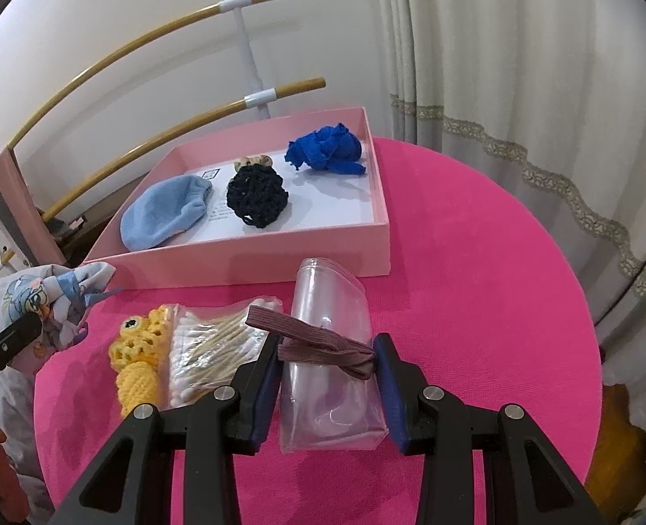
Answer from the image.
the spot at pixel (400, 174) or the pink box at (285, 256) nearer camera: the pink box at (285, 256)
